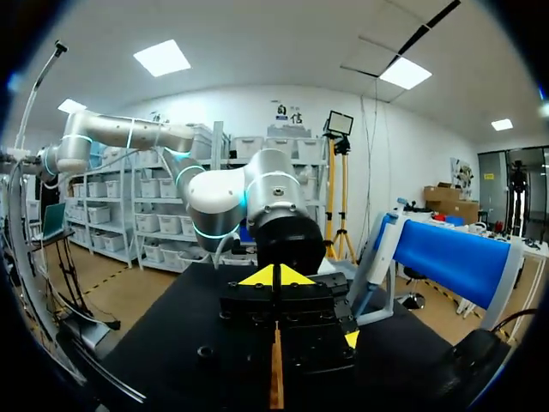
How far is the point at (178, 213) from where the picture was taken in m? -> ~2.25 m.
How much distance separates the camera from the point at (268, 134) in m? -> ~2.31 m.
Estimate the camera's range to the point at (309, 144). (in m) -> ~1.82 m.
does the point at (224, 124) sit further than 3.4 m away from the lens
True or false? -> False.
